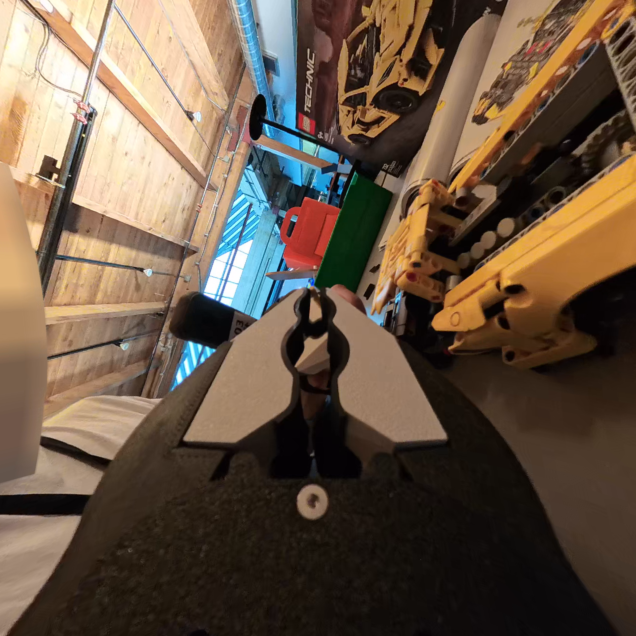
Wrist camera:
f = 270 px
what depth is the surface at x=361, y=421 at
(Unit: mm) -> approx. 68 mm
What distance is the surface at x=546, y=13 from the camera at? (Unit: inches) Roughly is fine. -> approx. 8 in
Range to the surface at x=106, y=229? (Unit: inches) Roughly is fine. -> approx. 134 in
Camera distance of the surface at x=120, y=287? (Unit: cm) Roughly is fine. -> approx. 399 cm
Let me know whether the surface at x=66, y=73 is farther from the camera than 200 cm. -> yes
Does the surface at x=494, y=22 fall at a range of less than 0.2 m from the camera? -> no
